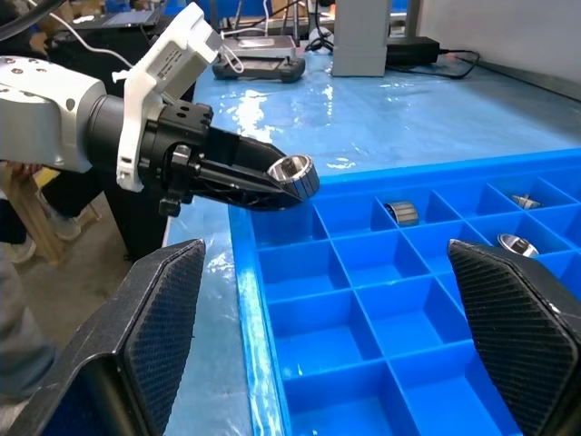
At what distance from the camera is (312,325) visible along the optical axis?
22.8cm

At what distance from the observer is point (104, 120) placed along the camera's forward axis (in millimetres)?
226

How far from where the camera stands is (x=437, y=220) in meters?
0.296

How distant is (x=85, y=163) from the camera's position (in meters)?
0.237

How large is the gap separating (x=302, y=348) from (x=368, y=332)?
44 mm

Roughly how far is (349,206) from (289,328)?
0.112 metres

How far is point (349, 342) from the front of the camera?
22.4 cm

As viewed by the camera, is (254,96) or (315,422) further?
(254,96)

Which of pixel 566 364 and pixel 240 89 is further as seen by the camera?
pixel 240 89

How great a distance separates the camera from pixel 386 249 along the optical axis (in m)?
0.262

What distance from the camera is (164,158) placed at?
22.2 centimetres

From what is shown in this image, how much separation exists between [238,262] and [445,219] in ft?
0.573

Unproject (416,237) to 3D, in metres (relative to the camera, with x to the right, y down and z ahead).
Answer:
(0.097, 0.012, 0.264)

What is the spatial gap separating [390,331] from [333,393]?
2.46 inches

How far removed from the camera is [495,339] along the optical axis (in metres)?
0.082

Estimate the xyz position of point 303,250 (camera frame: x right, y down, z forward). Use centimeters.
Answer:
(1.3, 2.0, 25.0)

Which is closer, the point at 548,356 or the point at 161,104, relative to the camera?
the point at 548,356

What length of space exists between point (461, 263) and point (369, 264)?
0.168 meters

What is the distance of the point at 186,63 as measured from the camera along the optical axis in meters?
0.211

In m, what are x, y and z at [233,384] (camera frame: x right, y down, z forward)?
(-0.030, 0.098, 0.215)

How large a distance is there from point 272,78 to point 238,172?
2.060 feet

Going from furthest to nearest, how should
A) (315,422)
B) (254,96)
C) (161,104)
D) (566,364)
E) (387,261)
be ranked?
(254,96) > (387,261) > (161,104) > (315,422) > (566,364)

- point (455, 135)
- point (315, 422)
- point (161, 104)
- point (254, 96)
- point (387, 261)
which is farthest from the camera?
point (254, 96)
